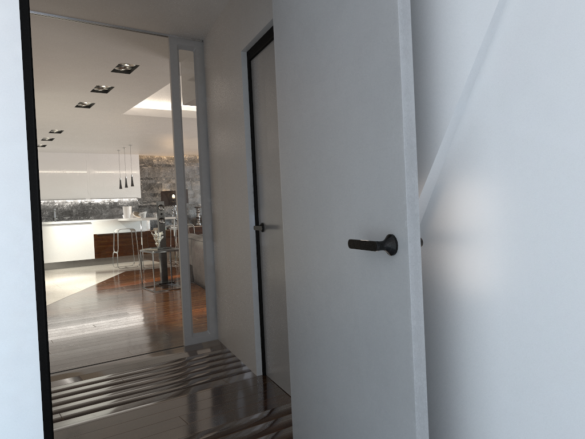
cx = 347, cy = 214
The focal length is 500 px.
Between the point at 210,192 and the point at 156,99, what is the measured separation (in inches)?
140

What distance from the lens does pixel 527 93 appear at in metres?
1.18

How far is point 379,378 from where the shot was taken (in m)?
1.51

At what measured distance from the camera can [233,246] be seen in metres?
3.62

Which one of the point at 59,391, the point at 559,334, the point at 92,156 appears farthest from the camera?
the point at 92,156

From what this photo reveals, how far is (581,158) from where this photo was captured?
1.06 metres

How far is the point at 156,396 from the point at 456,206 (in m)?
2.37

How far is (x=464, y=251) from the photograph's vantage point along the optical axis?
1408 mm

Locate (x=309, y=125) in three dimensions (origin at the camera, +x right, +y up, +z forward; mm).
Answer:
(-143, 331, 1869)

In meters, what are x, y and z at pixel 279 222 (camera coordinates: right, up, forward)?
(-0.40, -0.05, 2.90)

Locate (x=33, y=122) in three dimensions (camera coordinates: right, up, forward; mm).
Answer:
(-993, 292, 1588)

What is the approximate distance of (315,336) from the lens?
75.3 inches

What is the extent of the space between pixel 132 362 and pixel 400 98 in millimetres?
3230

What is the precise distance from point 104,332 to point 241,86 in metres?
2.85

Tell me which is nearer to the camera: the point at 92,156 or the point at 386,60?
the point at 386,60

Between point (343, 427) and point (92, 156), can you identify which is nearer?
point (343, 427)

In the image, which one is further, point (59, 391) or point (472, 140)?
point (59, 391)

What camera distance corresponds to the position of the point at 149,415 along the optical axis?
2.69 m

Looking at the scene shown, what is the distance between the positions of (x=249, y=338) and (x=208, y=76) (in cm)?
212

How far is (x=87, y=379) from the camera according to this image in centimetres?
333

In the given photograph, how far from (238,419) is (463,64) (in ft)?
6.95

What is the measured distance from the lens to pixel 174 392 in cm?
302

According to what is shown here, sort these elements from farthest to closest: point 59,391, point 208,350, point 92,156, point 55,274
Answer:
point 92,156 > point 55,274 > point 208,350 > point 59,391
